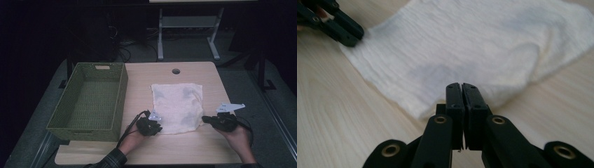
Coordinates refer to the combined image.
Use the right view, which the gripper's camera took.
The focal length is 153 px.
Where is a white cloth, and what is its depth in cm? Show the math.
Position in the image: (479, 45)
Edges: (348, 59), (575, 59)
Size in the image = 575 - 348 = 227 px
Real size ≈ 29.5 cm
Depth = focal length * real size / size in the image = 153 * 29.5 / 227 = 19.9 cm
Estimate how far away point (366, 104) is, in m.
0.173
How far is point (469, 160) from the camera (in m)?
0.136
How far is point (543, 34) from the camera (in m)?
0.207
